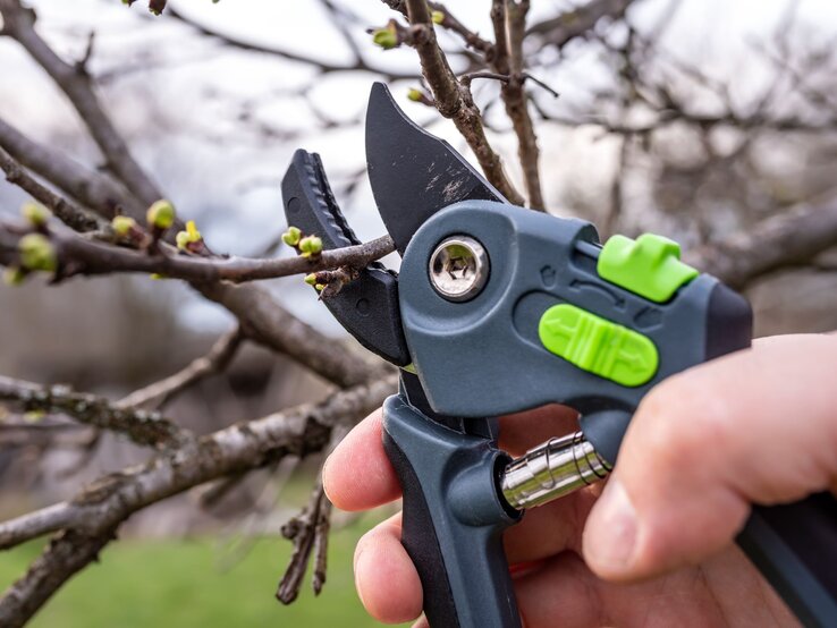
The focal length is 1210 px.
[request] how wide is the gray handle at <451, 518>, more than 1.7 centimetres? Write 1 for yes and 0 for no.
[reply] 1
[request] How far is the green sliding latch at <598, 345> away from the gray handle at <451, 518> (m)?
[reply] 0.067 metres.
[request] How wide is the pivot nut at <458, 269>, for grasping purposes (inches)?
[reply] 0.6 inches.
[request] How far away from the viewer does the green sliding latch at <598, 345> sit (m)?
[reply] 0.269 metres.
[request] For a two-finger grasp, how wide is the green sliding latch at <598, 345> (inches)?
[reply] 0.5 inches.
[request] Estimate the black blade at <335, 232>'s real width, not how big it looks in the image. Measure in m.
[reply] 0.016 metres.
